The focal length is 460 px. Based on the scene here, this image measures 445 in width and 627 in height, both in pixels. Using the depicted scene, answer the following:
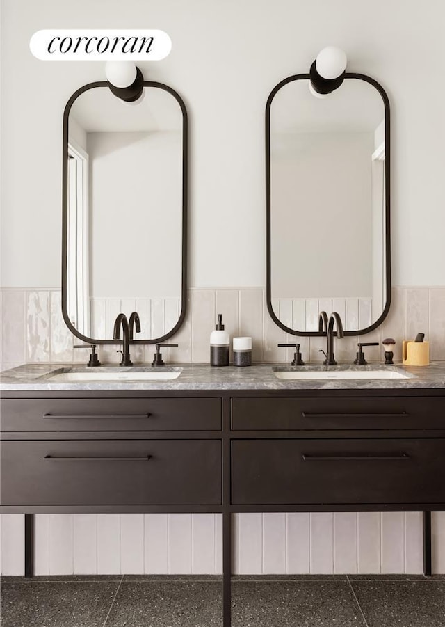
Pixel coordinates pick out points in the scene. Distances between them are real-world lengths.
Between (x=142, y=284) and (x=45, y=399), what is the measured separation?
0.70 metres

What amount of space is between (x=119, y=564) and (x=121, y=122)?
195cm

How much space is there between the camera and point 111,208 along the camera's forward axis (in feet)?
6.66

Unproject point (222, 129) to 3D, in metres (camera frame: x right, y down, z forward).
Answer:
(0.00, -0.82, 2.05)

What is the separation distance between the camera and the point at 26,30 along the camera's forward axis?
2.06 m

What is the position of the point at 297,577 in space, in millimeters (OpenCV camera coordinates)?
(327, 1153, 2004)

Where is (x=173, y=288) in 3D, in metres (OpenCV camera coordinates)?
(-0.22, -0.11, 2.04)

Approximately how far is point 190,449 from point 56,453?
0.45m

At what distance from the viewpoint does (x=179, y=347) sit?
6.74ft

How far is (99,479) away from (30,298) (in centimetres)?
92

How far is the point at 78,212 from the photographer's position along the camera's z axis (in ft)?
6.66

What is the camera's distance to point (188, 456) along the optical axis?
1.53 meters

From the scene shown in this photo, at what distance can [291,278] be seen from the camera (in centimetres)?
204

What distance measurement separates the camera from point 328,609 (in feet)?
5.83

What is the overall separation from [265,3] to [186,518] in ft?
7.63

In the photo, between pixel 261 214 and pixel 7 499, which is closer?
pixel 7 499

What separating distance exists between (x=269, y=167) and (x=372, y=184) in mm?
463

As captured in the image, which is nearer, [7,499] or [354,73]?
[7,499]

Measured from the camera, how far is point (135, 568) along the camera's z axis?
79.7 inches

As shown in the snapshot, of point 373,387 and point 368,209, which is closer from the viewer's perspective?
point 373,387

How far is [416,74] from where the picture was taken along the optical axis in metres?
2.05
